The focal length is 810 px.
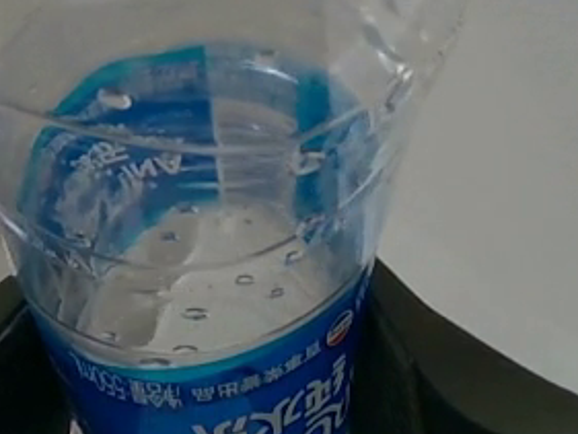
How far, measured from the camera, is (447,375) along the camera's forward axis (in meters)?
0.09

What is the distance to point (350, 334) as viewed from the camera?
114 mm

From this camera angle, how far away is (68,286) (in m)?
0.10

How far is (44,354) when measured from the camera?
0.11 meters

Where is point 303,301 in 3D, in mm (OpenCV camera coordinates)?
(2, 11, 103)

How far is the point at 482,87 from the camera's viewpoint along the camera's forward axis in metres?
0.27

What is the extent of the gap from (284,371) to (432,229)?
0.23m

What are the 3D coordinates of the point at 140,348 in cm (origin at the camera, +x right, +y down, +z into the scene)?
(-1.8, 1.6, 10.0)

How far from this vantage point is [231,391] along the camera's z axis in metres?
0.10

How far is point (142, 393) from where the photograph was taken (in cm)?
10.2

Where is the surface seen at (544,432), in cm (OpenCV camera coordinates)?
(2.0, 1.7, 6.6)

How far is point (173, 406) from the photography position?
103 millimetres

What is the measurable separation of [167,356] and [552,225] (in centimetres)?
24.3

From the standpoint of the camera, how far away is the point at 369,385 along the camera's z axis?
0.11 m
